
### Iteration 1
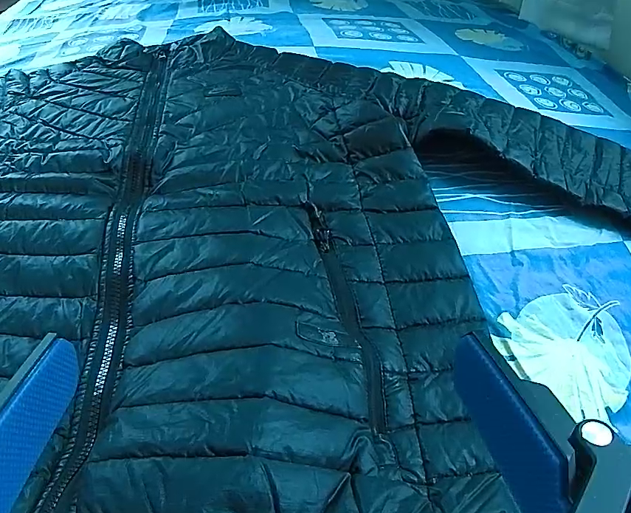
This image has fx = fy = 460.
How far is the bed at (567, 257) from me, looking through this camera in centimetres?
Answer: 34.7

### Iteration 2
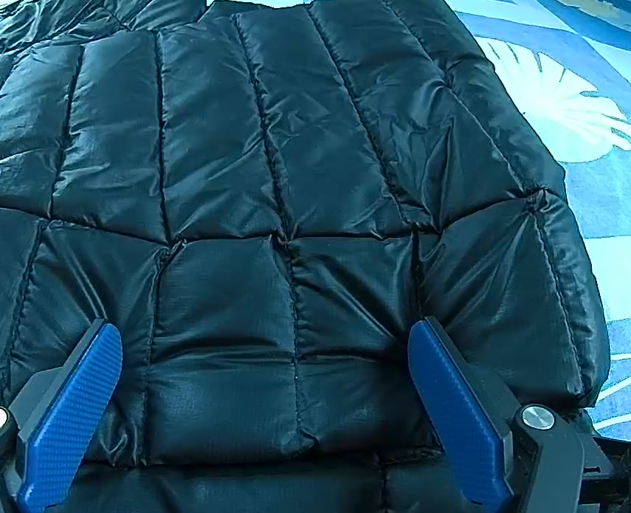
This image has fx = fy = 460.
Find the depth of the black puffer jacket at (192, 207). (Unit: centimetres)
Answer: 12.2
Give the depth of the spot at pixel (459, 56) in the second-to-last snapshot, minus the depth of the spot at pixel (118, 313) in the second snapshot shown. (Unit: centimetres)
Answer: 56.4
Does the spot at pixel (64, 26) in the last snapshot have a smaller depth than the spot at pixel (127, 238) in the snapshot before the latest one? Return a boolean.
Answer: True
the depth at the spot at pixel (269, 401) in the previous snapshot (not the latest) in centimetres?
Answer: 21.7
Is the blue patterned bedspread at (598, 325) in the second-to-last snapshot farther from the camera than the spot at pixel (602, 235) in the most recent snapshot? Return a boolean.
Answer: True
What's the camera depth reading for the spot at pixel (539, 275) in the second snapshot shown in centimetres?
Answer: 10.5
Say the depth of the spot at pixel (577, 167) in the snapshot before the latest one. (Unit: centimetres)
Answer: 40.5
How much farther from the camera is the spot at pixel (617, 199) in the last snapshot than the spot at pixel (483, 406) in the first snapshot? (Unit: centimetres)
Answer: 7.4
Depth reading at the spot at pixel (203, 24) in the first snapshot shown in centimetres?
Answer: 72.4
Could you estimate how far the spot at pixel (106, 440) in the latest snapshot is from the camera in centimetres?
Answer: 8.6
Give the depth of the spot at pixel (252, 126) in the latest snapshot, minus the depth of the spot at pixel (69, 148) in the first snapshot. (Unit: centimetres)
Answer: -24.0
